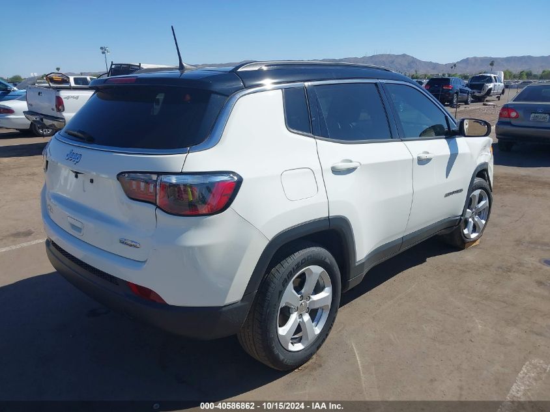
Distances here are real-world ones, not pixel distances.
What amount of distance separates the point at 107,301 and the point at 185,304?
0.55 m

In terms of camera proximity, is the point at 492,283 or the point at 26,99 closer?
the point at 492,283

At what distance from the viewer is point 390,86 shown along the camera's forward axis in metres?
3.74

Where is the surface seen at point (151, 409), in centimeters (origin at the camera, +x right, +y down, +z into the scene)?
(-72, 118, 257)

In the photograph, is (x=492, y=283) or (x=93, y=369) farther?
(x=492, y=283)

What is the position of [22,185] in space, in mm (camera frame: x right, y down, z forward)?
(-4298, -355, 7556)

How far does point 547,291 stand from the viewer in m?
3.96

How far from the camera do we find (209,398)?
2676 millimetres

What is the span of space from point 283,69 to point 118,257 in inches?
61.2

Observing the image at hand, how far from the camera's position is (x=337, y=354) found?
10.1ft

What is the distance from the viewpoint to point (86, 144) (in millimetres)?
2722

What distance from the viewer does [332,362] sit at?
9.82 feet

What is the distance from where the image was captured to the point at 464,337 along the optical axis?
10.7 feet

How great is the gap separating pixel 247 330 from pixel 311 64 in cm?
188

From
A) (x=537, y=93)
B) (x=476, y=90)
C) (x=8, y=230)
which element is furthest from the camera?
(x=476, y=90)

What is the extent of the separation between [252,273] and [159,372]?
1.05 m

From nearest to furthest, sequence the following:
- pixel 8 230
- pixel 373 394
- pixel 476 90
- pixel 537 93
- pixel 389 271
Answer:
1. pixel 373 394
2. pixel 389 271
3. pixel 8 230
4. pixel 537 93
5. pixel 476 90

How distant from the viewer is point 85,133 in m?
2.84

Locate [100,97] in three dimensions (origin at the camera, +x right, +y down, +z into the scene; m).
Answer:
(-1.19, -0.74, 3.04)

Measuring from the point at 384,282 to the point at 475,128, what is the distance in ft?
5.98

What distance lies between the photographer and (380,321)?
11.5 feet

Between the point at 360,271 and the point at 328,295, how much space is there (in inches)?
14.9

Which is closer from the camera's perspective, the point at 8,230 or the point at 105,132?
the point at 105,132
